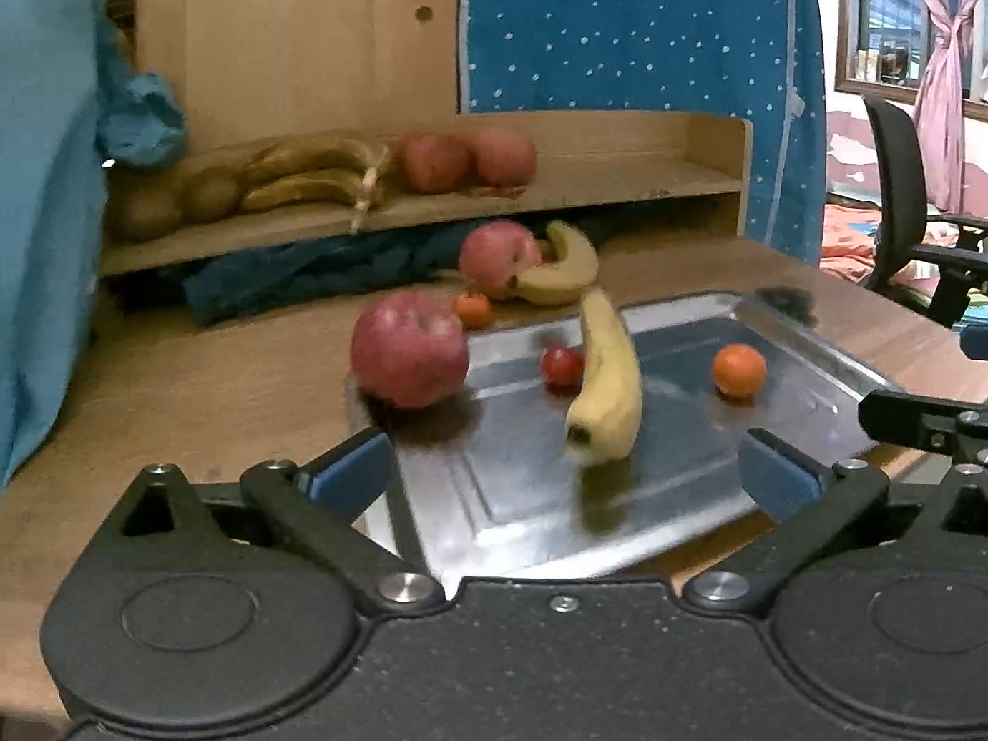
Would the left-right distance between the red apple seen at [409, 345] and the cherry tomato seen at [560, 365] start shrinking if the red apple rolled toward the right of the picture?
yes
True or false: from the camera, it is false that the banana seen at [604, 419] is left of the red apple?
true
